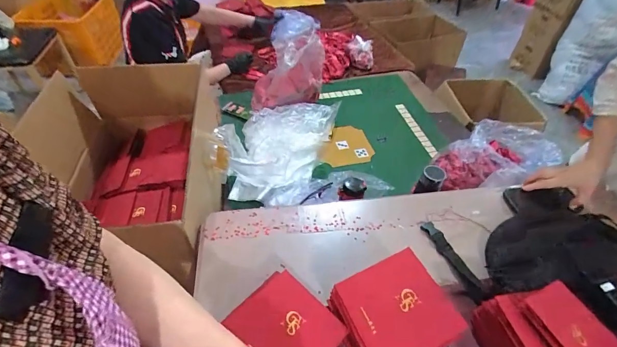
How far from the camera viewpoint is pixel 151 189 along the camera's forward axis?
36.13 inches

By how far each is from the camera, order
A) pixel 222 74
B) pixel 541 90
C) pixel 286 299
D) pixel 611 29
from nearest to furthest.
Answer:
pixel 286 299 < pixel 222 74 < pixel 611 29 < pixel 541 90

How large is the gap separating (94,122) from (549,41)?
2.761 meters

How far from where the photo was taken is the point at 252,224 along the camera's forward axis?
2.196 ft

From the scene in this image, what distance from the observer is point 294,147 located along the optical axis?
1162 millimetres

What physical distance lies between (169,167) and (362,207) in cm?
60.3

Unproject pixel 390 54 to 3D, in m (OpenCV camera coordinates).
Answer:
(0.430, -0.626, 1.688)

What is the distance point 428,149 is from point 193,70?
0.905 metres

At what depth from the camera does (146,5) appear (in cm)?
136.5

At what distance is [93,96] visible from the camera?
105.0 cm

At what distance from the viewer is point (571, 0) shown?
195.8 cm

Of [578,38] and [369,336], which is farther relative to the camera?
[578,38]

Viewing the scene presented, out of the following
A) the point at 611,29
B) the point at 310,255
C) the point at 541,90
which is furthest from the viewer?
the point at 541,90

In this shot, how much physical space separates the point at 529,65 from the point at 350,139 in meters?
1.959

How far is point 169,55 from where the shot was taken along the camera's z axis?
1417 mm

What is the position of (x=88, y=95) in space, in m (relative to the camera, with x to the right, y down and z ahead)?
(-0.704, -0.250, 1.044)

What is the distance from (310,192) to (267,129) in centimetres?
30.2

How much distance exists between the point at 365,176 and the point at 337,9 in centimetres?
167.0

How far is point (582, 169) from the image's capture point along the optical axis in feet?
2.209

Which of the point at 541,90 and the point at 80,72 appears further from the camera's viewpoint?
the point at 541,90

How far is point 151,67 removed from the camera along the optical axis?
0.995 m

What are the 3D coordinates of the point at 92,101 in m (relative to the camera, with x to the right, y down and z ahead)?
(-0.699, -0.231, 1.056)
